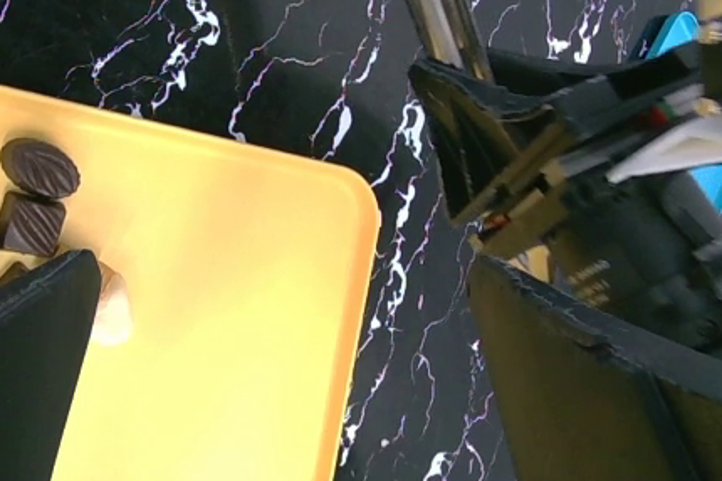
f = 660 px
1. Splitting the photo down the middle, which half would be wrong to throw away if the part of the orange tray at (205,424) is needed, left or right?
left
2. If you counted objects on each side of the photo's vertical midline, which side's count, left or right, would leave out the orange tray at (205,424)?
right
